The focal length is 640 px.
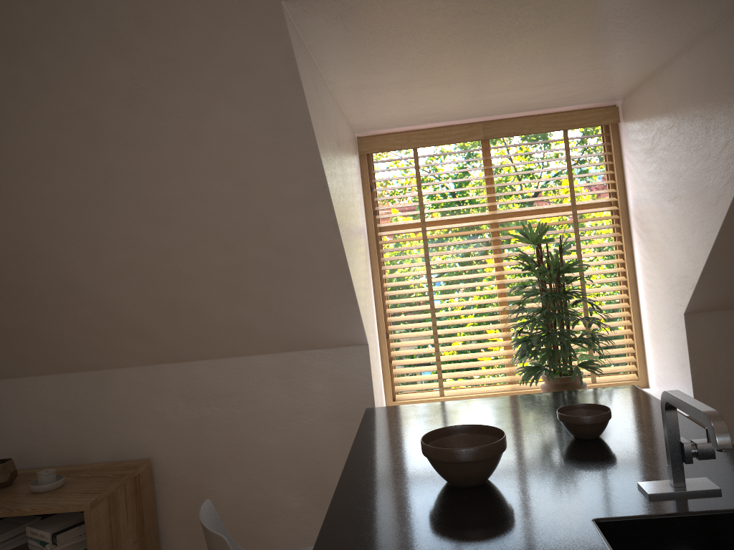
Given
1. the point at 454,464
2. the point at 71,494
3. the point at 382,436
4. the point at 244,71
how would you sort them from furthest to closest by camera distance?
1. the point at 71,494
2. the point at 382,436
3. the point at 244,71
4. the point at 454,464

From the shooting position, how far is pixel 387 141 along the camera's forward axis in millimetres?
3552

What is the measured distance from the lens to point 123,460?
3.12 meters

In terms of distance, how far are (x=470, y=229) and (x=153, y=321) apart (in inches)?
71.2

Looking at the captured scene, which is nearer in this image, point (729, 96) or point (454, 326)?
point (729, 96)

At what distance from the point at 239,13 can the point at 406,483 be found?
1.31 m

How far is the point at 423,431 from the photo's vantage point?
2012 mm

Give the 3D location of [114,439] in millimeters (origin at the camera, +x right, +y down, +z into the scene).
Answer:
(-1244, 943, 3128)

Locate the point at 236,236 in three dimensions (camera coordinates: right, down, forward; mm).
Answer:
(-495, -43, 2418)

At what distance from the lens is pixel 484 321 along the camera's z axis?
3.64 m

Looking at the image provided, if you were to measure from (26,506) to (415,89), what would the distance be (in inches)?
92.9

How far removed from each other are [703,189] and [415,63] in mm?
1274

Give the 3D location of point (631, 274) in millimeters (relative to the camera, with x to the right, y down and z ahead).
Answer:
(1458, 147, 3505)

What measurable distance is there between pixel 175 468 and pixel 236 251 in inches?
51.1

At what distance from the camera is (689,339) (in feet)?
9.49

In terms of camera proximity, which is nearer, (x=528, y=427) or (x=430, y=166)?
(x=528, y=427)

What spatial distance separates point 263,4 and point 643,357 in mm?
2828

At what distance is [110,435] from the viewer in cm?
313

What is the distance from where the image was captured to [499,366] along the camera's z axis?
3.63 m

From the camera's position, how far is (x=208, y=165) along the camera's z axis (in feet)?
7.03

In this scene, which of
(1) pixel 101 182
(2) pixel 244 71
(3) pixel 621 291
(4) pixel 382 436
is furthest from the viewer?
(3) pixel 621 291

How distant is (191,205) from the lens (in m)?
2.29

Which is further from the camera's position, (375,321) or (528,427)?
(375,321)
